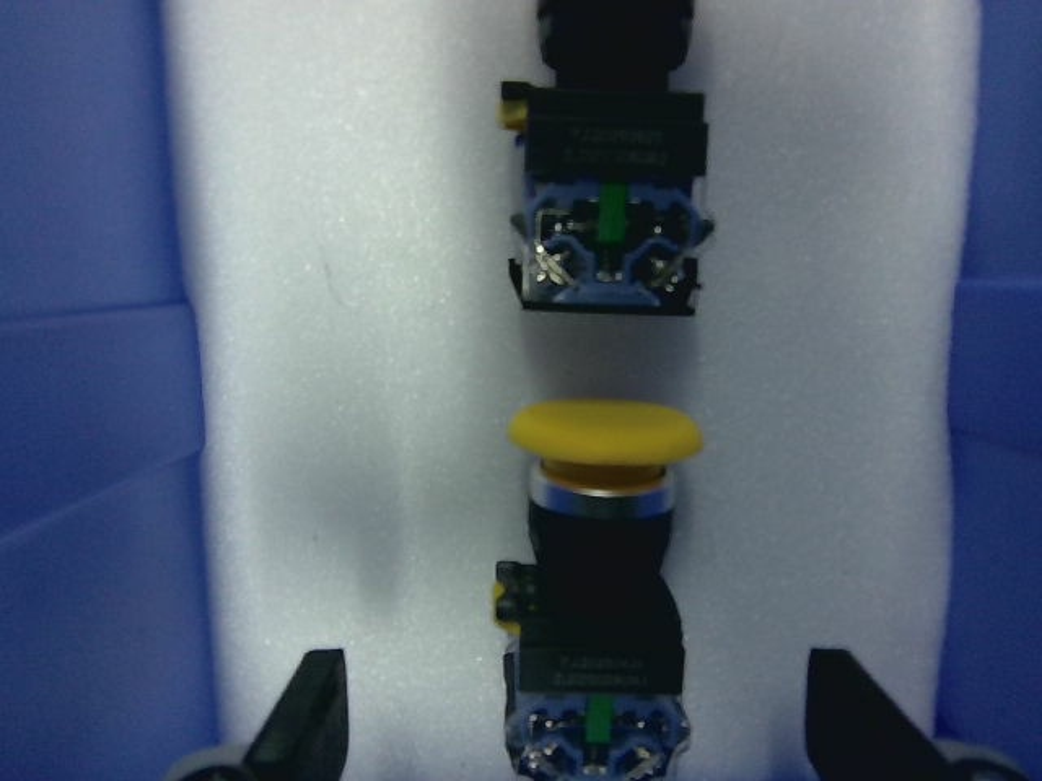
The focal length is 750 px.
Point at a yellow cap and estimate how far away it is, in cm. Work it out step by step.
Position in the image: (598, 431)
Opposite edges: (510, 428), (700, 436)
Size in pixels = √((700 − 510)² + (436 − 428)²) = 190 px
Actual size ≈ 3.9 cm
Distance from the camera = focal length × actual size ÷ size in pixels = 750 × 3.9 ÷ 190 = 15.4 cm
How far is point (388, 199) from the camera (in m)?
0.164
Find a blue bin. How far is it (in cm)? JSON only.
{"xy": [106, 667], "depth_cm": 13.6}
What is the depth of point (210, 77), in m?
0.160
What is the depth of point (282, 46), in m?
0.160
